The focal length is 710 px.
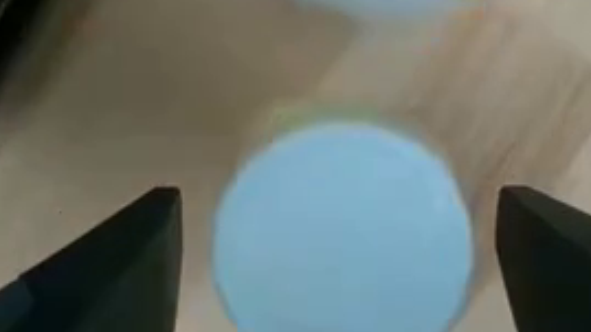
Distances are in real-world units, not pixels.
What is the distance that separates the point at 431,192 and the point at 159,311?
4.0 cm

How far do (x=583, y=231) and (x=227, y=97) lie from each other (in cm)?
6.8

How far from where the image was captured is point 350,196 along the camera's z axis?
75mm

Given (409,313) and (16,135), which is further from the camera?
(16,135)

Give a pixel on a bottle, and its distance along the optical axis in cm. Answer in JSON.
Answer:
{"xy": [343, 249], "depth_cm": 7.5}

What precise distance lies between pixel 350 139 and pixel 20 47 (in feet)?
0.28

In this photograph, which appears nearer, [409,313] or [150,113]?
[409,313]

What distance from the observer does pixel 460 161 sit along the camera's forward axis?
138 millimetres

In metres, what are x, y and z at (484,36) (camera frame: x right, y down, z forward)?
(0.036, -0.025, 0.134)

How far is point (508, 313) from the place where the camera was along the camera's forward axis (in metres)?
0.14

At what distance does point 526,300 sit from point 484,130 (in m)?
0.04

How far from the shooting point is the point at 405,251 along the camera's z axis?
0.07 meters

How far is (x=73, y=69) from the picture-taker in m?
0.13

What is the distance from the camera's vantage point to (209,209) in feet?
0.45

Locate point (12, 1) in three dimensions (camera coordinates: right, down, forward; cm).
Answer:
(-5.2, -3.0, 12.5)

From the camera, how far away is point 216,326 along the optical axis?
0.462 ft

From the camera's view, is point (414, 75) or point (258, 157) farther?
point (414, 75)

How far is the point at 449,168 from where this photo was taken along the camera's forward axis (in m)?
0.14
